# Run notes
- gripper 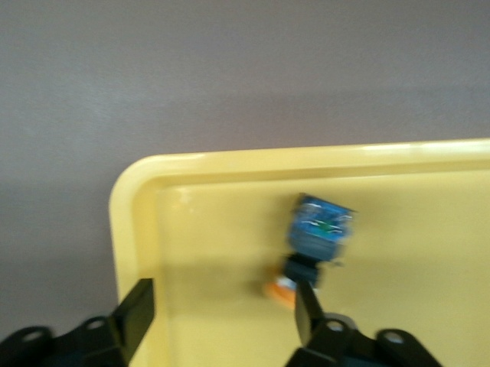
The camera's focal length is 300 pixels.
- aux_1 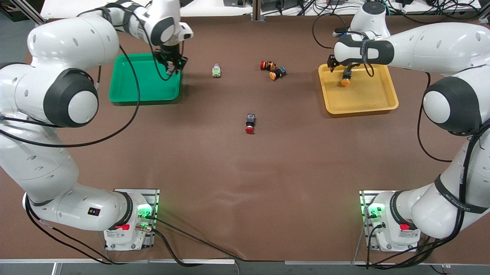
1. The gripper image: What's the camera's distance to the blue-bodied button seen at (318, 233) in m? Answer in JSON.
{"answer_m": 0.200}
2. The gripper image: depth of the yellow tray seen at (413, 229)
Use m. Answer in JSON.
{"answer_m": 0.231}
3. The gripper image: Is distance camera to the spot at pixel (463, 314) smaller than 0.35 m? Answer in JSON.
{"answer": true}
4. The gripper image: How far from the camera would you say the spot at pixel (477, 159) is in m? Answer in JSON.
{"answer_m": 0.206}
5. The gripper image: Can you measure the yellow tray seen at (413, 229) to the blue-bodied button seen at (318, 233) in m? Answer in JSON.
{"answer_m": 0.088}
